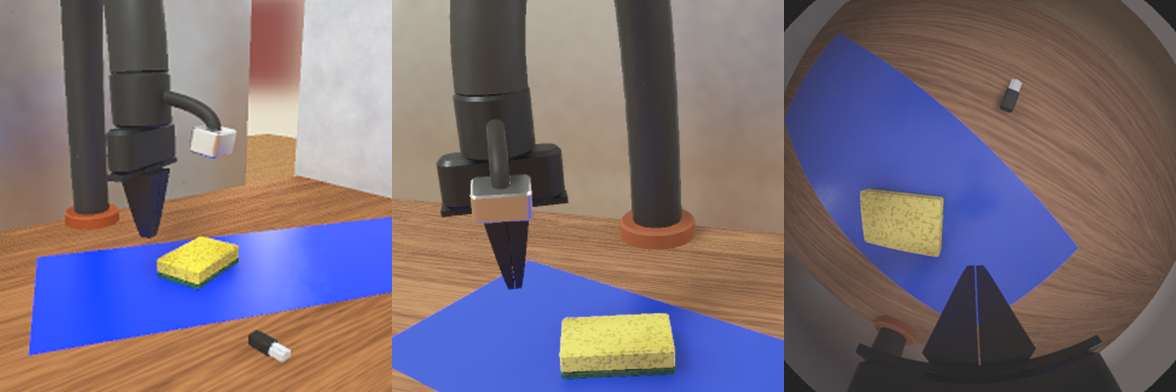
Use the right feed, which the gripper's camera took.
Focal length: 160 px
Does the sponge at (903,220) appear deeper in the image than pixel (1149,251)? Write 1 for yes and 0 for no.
0

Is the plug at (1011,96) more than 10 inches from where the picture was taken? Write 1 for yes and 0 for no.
0

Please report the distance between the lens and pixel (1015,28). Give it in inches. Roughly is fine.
It's 5 inches away.

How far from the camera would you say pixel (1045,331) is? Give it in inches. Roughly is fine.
The depth is 9 inches.

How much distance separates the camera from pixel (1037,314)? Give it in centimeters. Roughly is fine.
21 centimeters.

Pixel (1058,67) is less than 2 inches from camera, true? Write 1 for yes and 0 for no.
0

